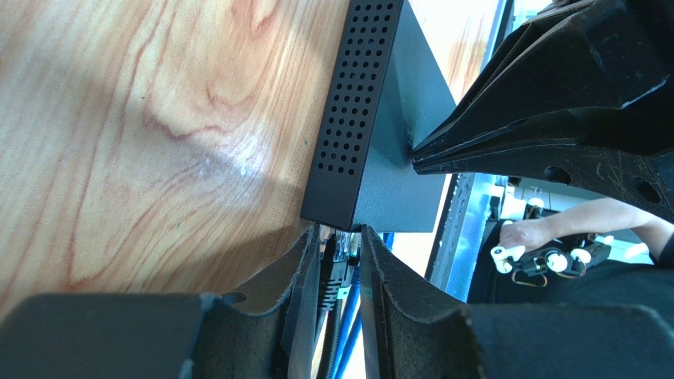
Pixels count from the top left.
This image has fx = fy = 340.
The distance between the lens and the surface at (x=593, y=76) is 8 centimetres.
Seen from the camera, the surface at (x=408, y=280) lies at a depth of 9 centimetres.
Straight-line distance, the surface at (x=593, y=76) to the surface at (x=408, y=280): 7 centimetres.
